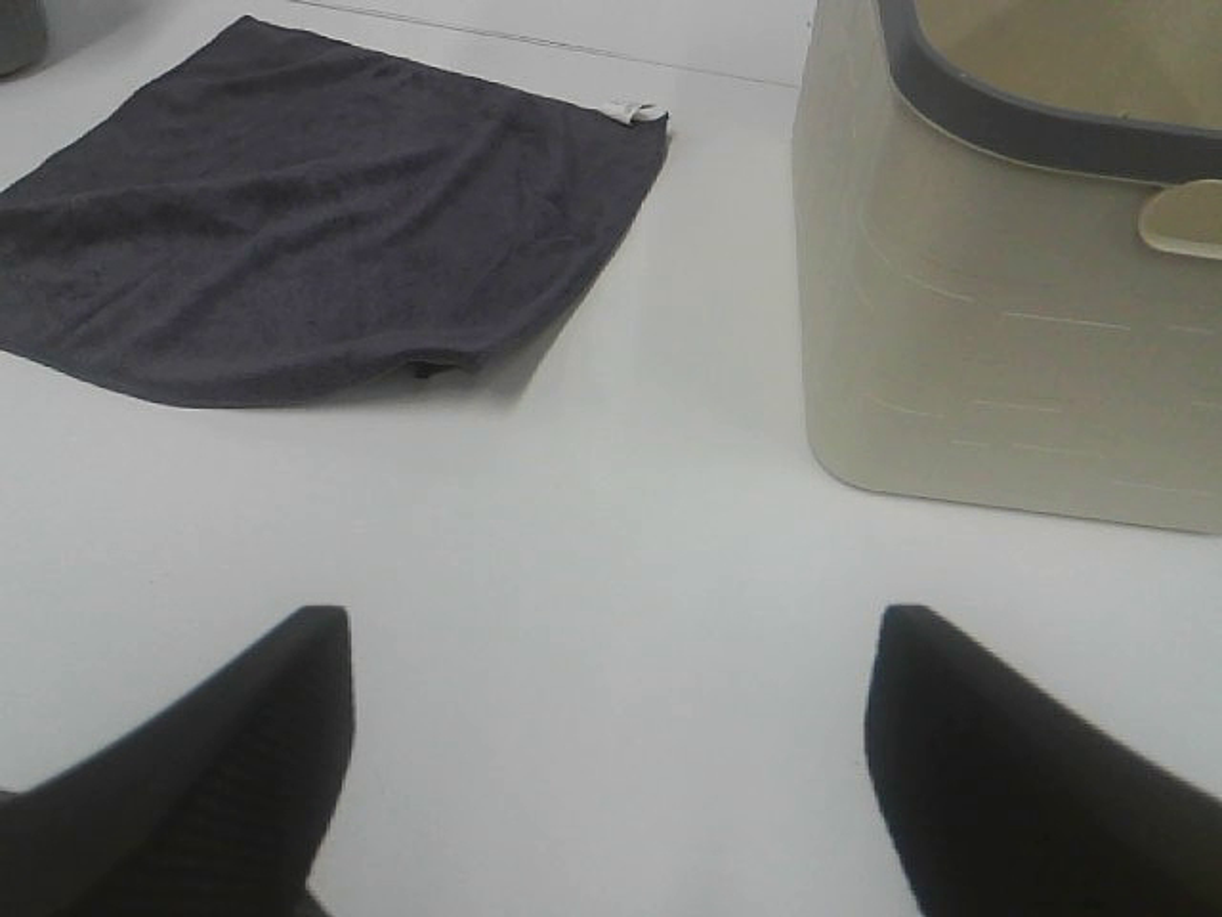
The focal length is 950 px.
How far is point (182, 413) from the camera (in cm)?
45.4
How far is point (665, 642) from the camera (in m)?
0.40
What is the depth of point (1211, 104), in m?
0.55
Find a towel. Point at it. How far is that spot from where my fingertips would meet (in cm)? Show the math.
Where the fingertips would meet: at (612, 673), depth: about 12.0 cm
Towel: at (316, 228), depth: about 54.4 cm
Forward = object depth - fingertip depth = 54.4 - 12.0 = 42.4 cm
Right of the fingertips: about -16.7 cm
Down from the fingertips: about -14.3 cm
Total distance = sqrt(forward^2 + right^2 + down^2) = sqrt(42.4^2 + (-16.7)^2 + (-14.3)^2) = 47.8 cm
